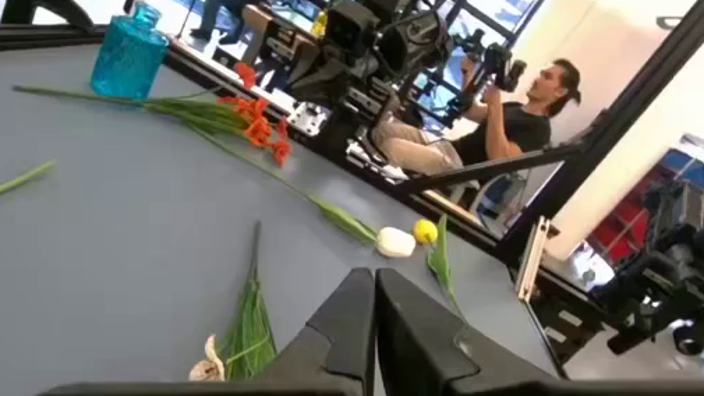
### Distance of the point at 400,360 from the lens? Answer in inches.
Roughly 3.1 inches.

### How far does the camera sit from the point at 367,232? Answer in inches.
About 22.0 inches from the camera.

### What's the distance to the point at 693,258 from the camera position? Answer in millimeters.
It's about 780 millimeters away.

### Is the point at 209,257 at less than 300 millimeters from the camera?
nope

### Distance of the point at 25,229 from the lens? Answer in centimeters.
The point at 25,229 sits about 28.1 centimeters away.

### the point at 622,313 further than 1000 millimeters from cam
nope

